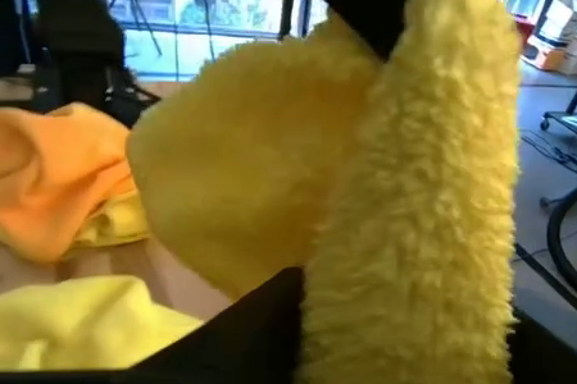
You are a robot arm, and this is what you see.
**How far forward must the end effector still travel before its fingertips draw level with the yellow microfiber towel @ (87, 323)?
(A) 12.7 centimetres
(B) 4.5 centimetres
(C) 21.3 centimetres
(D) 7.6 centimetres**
(A)

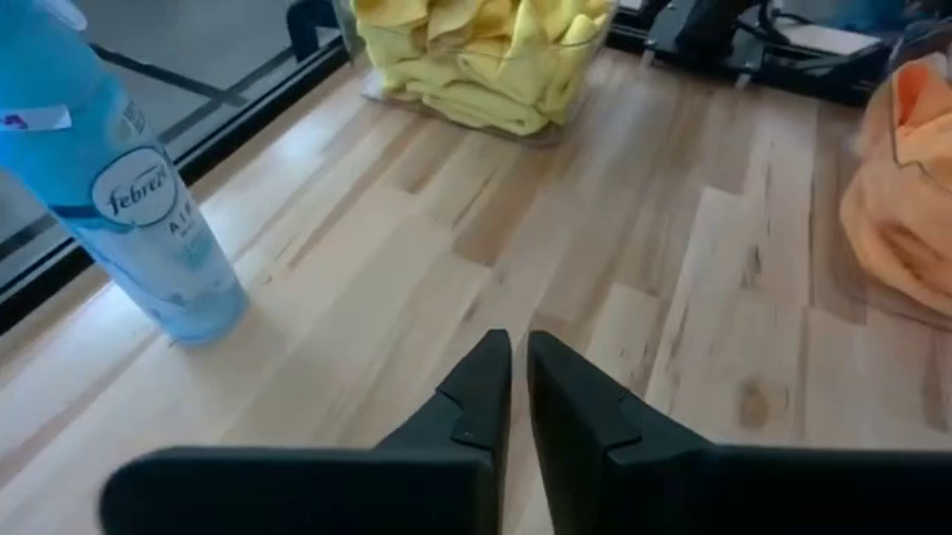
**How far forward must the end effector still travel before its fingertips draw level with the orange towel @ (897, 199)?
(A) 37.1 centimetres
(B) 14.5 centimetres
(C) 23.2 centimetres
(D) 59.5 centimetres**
(C)

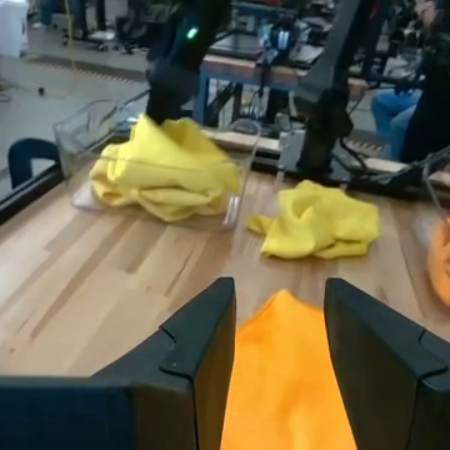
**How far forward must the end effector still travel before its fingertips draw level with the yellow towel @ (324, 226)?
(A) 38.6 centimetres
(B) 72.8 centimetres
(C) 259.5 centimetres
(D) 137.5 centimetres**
(A)

